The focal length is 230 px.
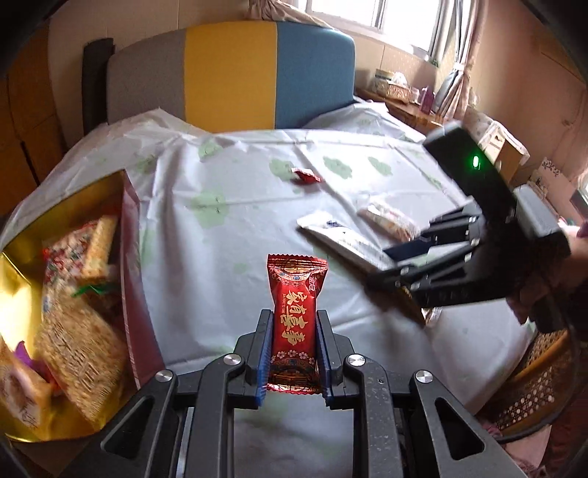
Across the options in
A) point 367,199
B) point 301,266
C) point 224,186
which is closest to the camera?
point 301,266

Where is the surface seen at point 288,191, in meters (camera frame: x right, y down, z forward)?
(-0.004, -0.082, 0.279)

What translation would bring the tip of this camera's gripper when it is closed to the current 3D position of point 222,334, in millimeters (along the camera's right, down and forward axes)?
(-51, 23, 23)

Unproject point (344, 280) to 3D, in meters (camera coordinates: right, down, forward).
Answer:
(0.047, 0.022, 0.201)

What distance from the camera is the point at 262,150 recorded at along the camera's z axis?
0.34 m

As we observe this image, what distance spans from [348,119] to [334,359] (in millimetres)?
968

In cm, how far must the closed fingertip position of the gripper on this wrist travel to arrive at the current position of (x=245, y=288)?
6.5

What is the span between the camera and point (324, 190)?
0.957ft

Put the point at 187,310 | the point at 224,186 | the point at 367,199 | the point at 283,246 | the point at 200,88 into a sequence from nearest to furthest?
the point at 187,310
the point at 283,246
the point at 224,186
the point at 367,199
the point at 200,88

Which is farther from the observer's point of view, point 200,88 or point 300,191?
point 200,88

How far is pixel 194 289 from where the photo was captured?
0.17 meters

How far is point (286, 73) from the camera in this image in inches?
27.45

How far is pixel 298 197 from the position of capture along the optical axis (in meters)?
0.27

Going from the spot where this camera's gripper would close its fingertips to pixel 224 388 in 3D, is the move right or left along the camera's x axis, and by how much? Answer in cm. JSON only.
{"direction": "left", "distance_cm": 2.1}

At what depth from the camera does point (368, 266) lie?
20.5 cm

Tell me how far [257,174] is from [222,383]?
28.4cm

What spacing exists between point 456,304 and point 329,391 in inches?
3.98

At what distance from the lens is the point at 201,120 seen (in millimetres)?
742

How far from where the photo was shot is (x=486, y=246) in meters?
0.11

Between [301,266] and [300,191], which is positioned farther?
[300,191]

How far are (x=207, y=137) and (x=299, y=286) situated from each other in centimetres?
38.7

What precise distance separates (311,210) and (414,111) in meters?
1.05

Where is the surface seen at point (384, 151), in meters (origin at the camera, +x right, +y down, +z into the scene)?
(0.203, -0.229, 0.426)

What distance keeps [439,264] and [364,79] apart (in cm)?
145.6

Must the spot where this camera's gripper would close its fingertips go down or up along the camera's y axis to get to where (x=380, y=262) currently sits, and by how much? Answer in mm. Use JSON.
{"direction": "up", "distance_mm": 29}

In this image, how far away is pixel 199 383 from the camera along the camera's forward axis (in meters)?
0.06

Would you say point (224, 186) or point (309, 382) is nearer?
point (309, 382)
